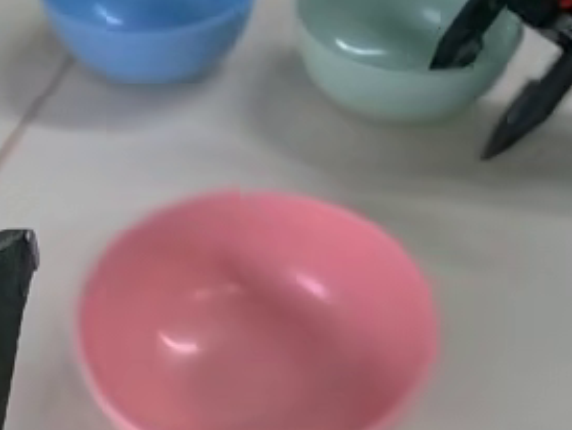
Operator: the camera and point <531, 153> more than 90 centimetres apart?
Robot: Nope.
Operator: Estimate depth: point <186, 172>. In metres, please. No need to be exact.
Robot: 0.41 metres.
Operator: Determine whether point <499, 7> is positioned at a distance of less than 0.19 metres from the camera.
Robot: Nope.
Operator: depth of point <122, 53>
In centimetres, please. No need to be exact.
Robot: 42 centimetres.
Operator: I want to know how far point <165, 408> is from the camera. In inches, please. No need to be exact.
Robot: 11 inches.
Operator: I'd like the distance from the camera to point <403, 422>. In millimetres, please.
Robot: 306 millimetres.
